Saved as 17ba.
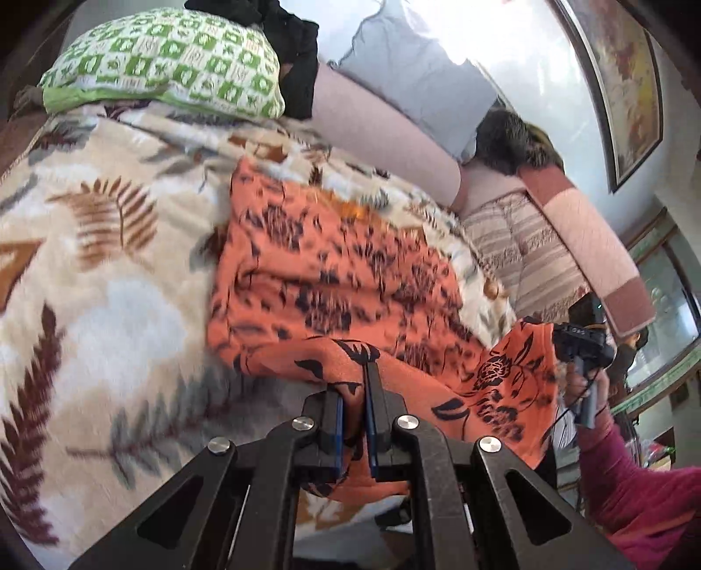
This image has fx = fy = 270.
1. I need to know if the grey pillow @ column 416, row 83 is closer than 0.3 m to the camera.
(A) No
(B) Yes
A
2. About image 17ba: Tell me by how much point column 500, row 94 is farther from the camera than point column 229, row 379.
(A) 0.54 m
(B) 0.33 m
A
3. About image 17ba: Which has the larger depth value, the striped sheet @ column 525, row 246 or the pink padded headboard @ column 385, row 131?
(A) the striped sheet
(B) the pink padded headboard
A
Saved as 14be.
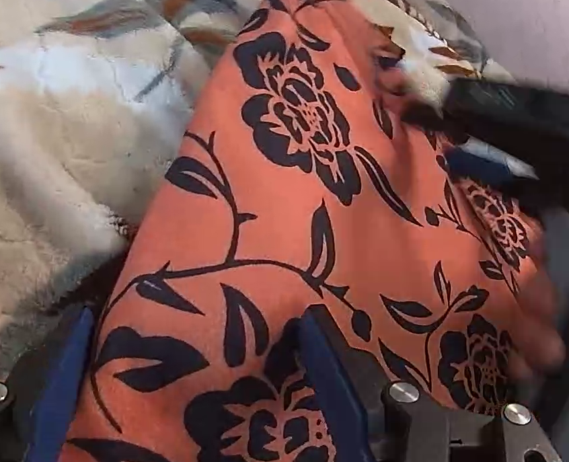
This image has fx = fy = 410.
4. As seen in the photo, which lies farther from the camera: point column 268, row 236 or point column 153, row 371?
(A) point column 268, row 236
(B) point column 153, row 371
A
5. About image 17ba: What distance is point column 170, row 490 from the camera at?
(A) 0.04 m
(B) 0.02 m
A
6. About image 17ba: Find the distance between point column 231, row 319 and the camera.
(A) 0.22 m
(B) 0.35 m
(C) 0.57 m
A
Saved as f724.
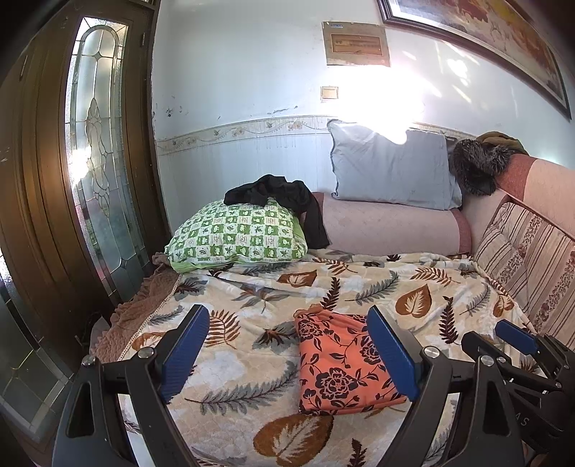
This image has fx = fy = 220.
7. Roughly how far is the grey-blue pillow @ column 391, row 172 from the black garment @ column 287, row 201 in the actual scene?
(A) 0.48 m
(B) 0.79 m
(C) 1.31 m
A
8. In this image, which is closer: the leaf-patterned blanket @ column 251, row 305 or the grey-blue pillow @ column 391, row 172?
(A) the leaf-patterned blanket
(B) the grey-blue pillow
A
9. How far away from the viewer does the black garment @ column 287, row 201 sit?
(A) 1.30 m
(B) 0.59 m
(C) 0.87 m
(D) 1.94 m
C
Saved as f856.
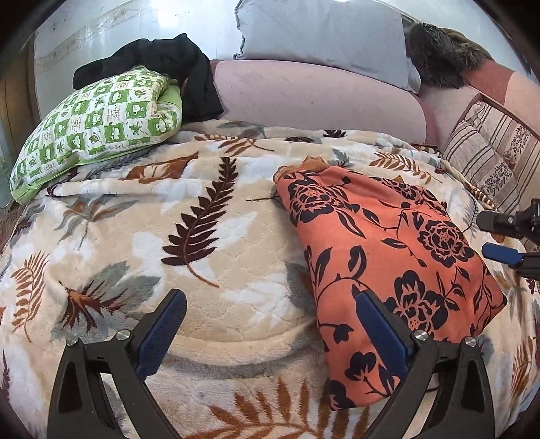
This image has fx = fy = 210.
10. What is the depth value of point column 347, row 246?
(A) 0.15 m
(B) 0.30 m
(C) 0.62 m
A
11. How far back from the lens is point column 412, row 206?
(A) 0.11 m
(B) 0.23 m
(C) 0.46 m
B
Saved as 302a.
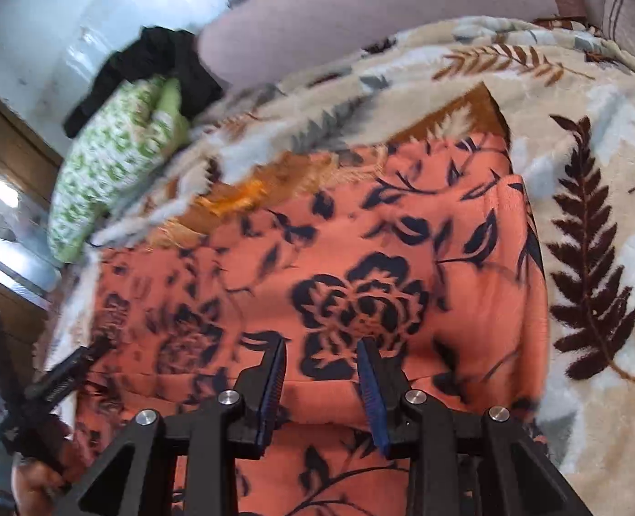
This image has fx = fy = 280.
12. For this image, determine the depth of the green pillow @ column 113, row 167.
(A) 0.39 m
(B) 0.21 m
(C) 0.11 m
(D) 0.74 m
A
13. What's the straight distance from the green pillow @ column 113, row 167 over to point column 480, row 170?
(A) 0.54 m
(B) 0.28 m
A
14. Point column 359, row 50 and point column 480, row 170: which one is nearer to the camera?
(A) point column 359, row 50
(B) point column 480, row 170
B
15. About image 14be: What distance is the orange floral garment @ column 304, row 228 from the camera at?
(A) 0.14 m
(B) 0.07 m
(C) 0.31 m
A
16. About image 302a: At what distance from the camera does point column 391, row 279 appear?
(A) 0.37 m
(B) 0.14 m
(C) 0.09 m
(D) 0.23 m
B
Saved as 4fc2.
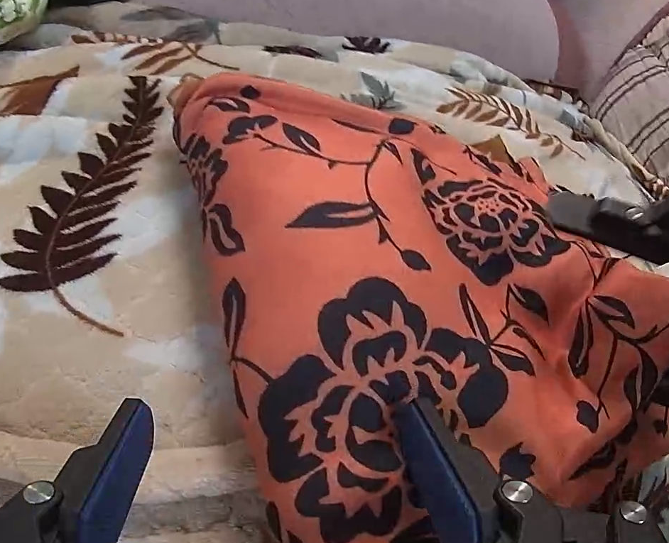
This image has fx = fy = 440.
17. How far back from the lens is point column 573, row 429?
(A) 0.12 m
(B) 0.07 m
A
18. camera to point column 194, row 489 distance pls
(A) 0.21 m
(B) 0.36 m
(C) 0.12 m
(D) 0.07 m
C
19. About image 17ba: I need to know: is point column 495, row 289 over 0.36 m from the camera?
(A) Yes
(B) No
A
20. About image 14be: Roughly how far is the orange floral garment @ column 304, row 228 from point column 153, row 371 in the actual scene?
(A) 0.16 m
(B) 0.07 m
B
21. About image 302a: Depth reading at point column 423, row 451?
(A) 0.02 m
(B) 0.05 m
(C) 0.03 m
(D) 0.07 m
B
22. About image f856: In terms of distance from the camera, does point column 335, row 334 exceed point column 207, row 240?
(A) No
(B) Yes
A
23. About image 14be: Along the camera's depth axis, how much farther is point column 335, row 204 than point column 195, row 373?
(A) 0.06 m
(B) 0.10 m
A
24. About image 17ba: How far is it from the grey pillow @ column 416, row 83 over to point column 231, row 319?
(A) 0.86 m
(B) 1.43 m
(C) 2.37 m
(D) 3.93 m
A
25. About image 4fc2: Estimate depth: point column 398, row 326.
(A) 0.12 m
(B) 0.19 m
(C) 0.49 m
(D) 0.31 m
A
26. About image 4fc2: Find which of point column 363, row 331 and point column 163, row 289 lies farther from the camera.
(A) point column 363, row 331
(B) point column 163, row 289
B
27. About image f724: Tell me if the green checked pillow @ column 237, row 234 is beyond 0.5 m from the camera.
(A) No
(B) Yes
B
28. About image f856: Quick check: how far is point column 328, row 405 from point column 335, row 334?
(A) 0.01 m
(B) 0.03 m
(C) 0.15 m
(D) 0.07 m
D
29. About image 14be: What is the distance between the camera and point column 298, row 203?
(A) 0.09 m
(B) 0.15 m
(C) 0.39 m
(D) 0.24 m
B
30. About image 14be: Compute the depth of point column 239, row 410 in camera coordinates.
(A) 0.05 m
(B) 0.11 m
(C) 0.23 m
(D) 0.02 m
B
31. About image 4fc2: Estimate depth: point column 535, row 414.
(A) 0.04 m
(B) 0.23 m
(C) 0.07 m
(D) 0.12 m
D
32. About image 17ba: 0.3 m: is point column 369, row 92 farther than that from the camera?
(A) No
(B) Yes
B
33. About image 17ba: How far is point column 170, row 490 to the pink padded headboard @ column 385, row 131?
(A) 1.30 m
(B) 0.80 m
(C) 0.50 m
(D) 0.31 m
B
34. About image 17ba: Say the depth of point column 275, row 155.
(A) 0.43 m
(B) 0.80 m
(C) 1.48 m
A
